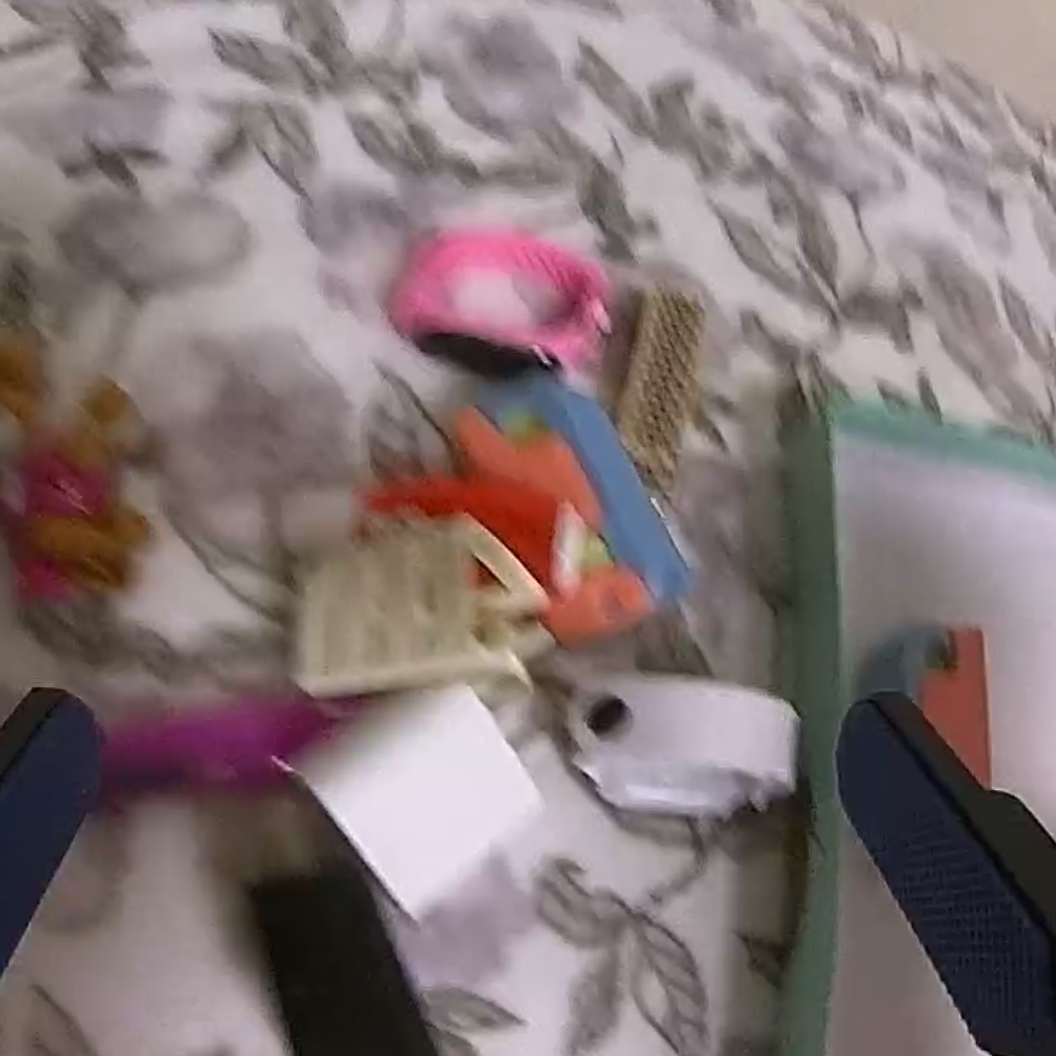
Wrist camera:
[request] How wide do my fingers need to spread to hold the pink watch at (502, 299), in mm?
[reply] 64 mm
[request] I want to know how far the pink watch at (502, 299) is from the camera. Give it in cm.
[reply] 27.9 cm
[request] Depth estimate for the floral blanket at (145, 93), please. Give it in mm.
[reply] 297 mm
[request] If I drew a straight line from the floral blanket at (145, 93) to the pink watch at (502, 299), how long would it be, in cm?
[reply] 15.9 cm
